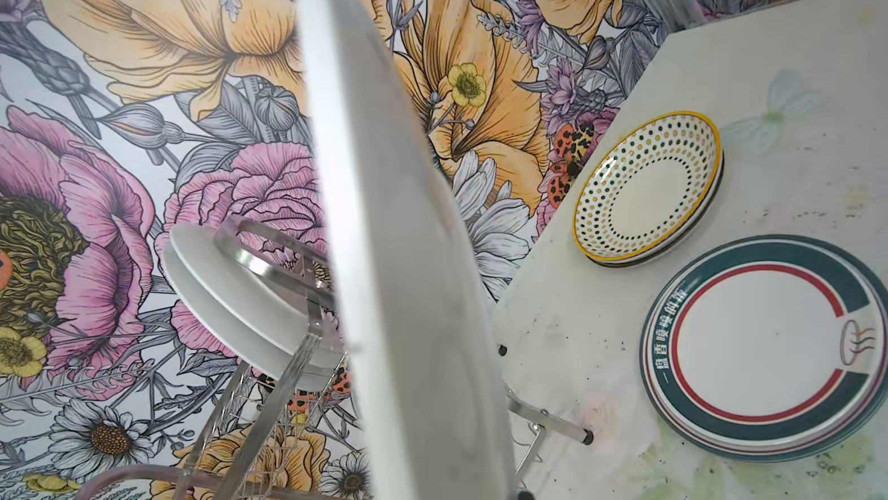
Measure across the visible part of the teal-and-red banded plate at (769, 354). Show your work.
Real size ≈ 19.2 cm
Edges: (770, 235), (770, 460)
Apparent size = 460 - 235 = 225 px
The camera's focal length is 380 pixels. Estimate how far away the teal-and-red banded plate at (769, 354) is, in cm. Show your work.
Distance = focal length · real size / apparent size = 380 · 19.2 / 225 = 32.4 cm
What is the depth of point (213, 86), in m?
0.475
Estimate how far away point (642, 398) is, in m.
0.424
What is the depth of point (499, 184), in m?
0.669
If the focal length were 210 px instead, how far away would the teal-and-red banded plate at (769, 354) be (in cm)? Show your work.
Distance = focal length · real size / apparent size = 210 · 19.2 / 225 = 17.9 cm
